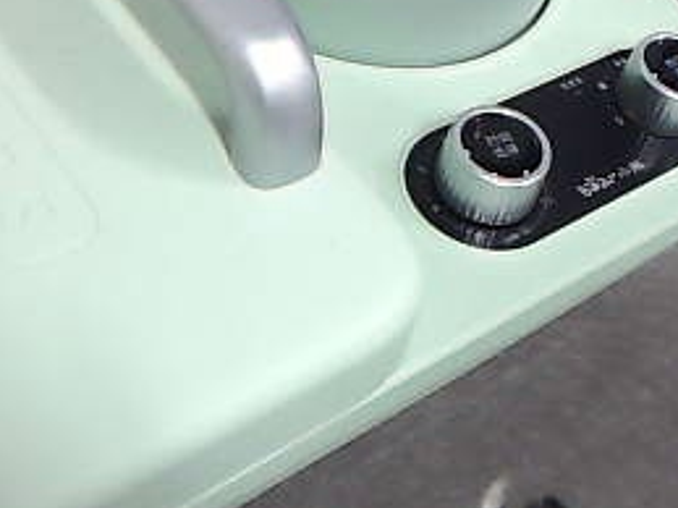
I'd like the distance from the camera to point (299, 276). No need to be exact. Spell it out.

thirty centimetres

From the camera's point of view, which is nearer: point (289, 127) or point (645, 43)?

point (289, 127)

Point (289, 127) is how far from point (645, 43)? No need to be exact. Spell it out.

sixteen centimetres

How much more remote from the camera is point (629, 336) than point (373, 297)? No need to be exact. Spell it out.

twelve centimetres

What distance is point (404, 435) from the camera at? No need to be exact. Spell it out.

thirty-eight centimetres

What is the depth value of point (407, 69)? No need to be exact. Spell it out.

forty centimetres

